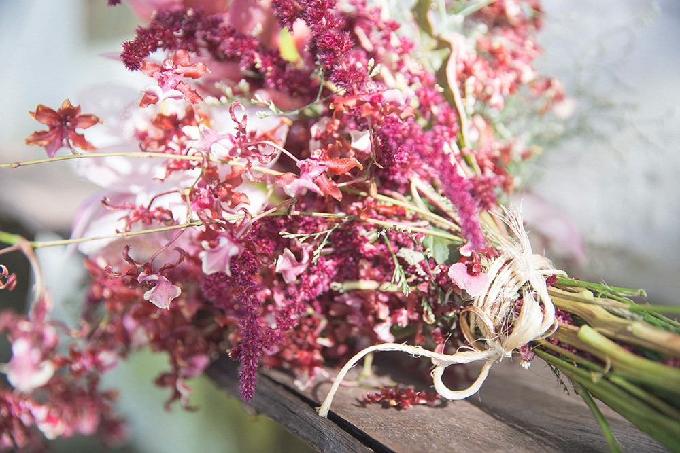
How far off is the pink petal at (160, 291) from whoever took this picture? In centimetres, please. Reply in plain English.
About 25.9 centimetres.

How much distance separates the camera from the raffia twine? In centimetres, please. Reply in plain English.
It's roughly 27.3 centimetres from the lens.

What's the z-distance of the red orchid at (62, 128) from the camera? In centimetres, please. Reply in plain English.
Estimated at 28.0 centimetres.

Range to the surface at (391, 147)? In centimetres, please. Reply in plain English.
26.7 centimetres, roughly.

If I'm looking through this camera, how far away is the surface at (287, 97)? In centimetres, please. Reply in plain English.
Roughly 32.7 centimetres from the viewpoint.

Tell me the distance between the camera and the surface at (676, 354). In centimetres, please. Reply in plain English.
21.7 centimetres, roughly.

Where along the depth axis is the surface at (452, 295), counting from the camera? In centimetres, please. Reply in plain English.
Close to 30.5 centimetres.

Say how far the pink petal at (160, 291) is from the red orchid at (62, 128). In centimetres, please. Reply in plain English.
11.3 centimetres or so.

